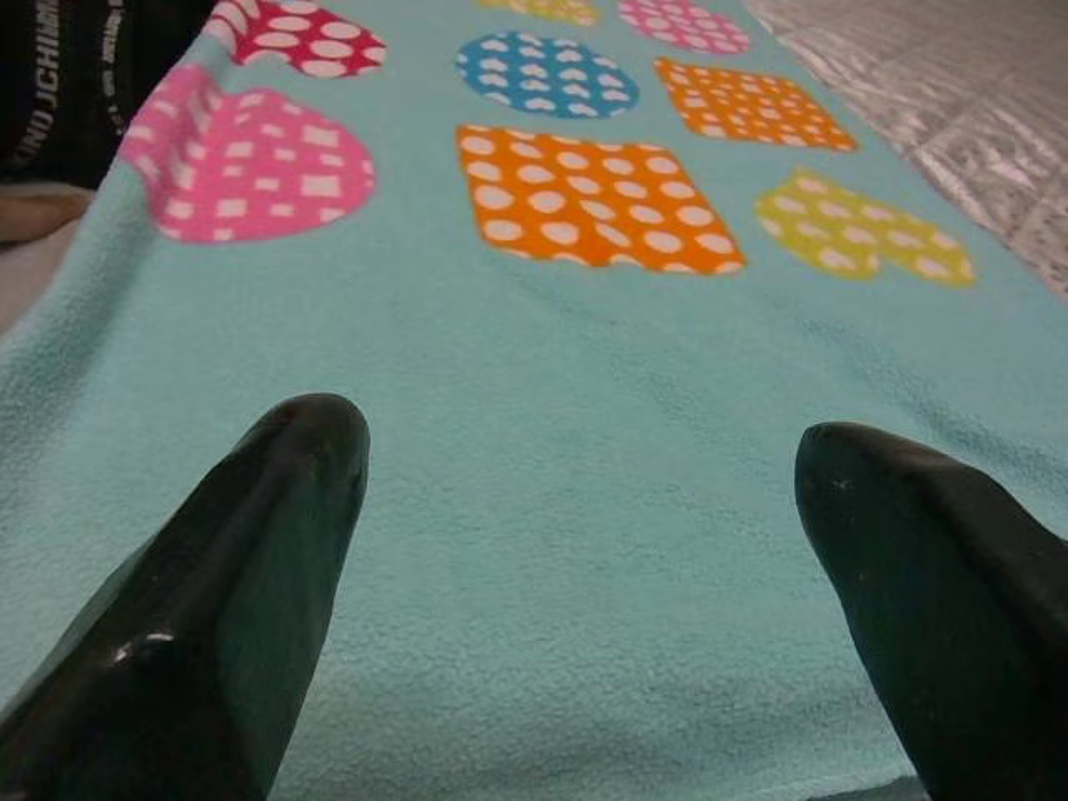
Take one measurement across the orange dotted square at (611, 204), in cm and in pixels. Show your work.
Actual size ≈ 13.6 cm
Endpoints: (470, 188), (717, 216)
Apparent size = √((717 - 470)² + (216 - 188)²) = 249 px
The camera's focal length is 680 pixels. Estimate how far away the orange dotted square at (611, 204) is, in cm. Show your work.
Distance = focal length × actual size / apparent size = 680 × 13.6 / 249 = 37.1 cm
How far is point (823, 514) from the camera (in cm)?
9.6
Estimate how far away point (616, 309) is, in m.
0.295
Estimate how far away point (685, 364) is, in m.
0.277
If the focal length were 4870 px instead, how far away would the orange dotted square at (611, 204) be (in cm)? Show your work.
Distance = focal length × actual size / apparent size = 4870 × 13.6 / 249 = 266.0 cm
